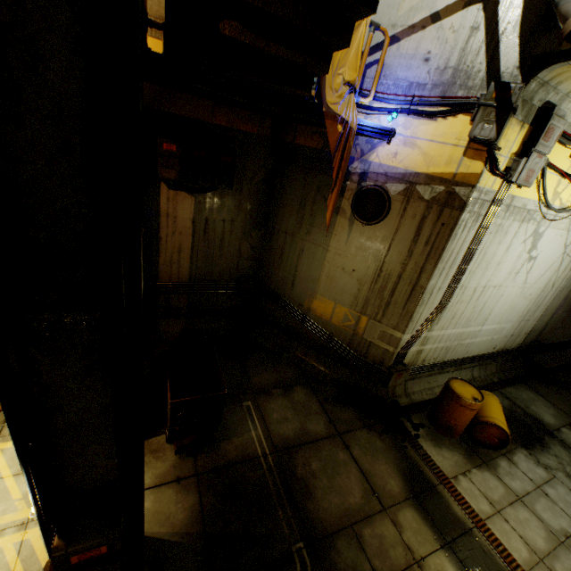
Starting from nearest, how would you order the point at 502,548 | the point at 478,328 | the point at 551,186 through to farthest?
the point at 502,548 < the point at 551,186 < the point at 478,328

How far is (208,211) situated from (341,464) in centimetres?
621

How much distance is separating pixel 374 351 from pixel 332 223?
3.30 m

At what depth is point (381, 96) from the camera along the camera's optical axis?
547 centimetres

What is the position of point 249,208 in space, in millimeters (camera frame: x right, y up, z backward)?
(-919, 1963, -7262)

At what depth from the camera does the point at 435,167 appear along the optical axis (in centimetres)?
534

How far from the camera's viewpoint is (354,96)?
199 inches

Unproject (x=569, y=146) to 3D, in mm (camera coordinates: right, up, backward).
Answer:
(5575, 2722, -5602)

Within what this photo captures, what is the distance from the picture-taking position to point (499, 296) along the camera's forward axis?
7.42 meters

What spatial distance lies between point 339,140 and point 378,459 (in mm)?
6324

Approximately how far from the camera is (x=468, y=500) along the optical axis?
18.2 ft

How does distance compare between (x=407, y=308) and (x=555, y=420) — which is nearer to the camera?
(x=407, y=308)

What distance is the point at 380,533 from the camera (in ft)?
15.5

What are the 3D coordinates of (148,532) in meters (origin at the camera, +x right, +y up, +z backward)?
(-1.97, -3.55, -4.11)

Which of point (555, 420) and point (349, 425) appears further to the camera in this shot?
point (555, 420)

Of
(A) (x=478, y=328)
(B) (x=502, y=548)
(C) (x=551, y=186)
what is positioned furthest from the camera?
(A) (x=478, y=328)

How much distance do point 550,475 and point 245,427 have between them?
6964 millimetres

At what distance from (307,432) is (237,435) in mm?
1485

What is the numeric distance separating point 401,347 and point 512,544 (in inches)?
147

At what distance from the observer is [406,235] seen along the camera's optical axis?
593 cm

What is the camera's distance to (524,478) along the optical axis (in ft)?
20.4

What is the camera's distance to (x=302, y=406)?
6695mm

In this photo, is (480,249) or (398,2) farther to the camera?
(480,249)
